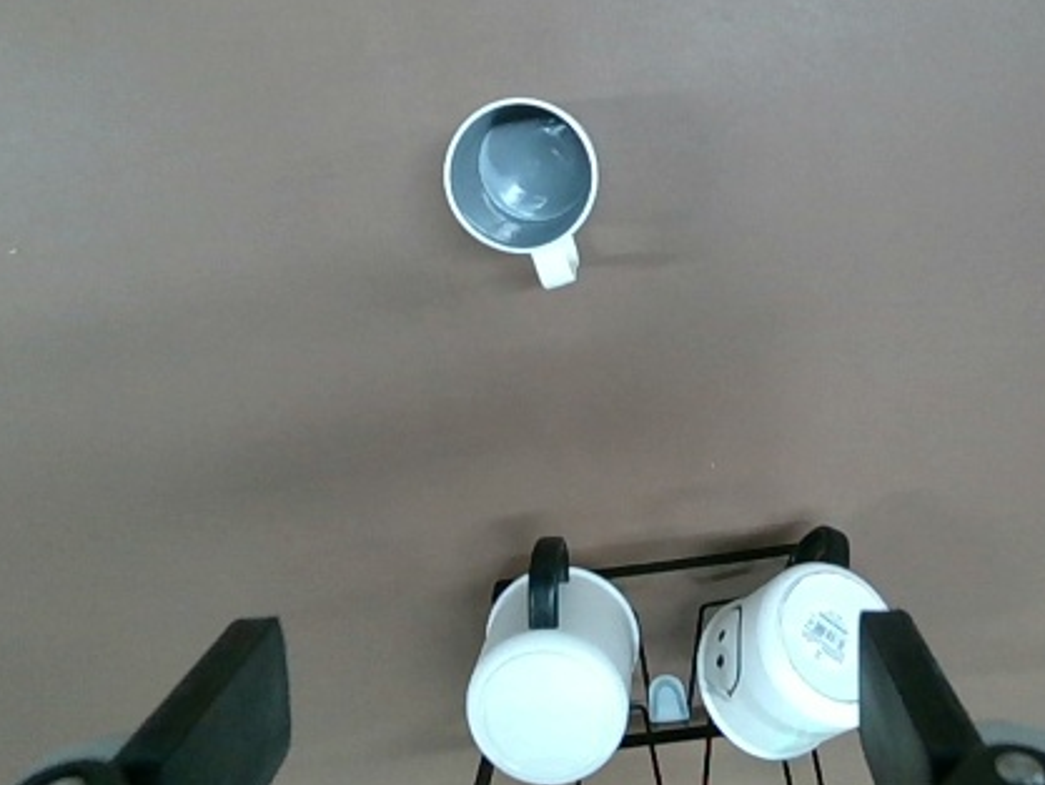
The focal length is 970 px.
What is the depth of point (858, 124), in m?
0.602
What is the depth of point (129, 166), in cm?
60.8
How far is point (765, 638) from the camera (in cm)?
50.5
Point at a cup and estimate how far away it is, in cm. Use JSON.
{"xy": [522, 161], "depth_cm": 60.1}
